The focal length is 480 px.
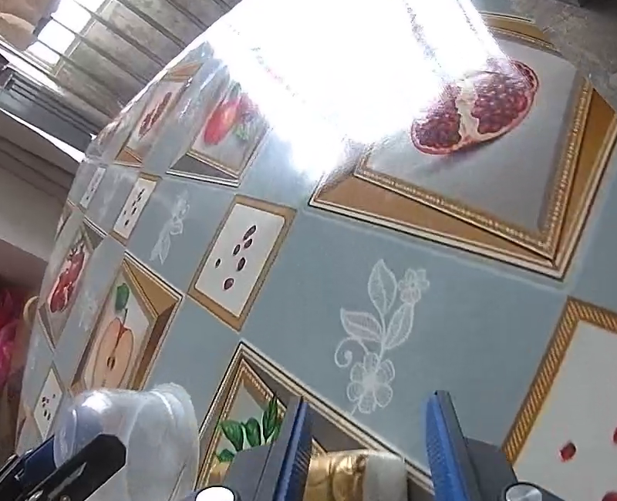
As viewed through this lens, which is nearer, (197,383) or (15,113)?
(197,383)

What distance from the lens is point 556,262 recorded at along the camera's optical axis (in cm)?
13.9

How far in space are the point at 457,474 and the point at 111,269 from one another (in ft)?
1.248

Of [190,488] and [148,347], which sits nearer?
[190,488]

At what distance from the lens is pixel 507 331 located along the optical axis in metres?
0.141

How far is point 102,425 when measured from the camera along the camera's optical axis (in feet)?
0.679

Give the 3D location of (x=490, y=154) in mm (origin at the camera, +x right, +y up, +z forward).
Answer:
(71, 39, 176)

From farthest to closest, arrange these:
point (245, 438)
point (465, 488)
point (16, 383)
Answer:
1. point (16, 383)
2. point (245, 438)
3. point (465, 488)

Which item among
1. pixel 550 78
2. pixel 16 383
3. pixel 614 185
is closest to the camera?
pixel 614 185

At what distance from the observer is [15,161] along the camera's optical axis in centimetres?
123.7

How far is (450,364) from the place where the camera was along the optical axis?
15.0cm

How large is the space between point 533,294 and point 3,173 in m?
1.506

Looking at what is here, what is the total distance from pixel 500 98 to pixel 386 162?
0.060 m

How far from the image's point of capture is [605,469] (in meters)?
0.101

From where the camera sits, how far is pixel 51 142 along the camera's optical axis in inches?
48.96

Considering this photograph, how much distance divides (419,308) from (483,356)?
33 millimetres

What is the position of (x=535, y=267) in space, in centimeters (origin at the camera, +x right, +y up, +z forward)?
(7.4, -0.5, 14.3)

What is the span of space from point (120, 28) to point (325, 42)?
89.22 inches

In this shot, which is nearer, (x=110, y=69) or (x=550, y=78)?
(x=550, y=78)

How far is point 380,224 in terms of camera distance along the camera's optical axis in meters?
0.200

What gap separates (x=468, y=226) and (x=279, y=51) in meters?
0.254

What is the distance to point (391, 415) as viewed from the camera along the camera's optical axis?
15.6 cm

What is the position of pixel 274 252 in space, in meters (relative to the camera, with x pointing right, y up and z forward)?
(-0.017, -0.001, 0.241)
